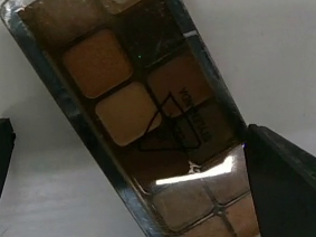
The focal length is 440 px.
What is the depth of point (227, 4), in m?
0.154
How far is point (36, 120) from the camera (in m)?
0.153
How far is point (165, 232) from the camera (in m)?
0.166
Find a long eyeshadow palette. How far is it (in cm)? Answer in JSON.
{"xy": [137, 106], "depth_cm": 15.2}
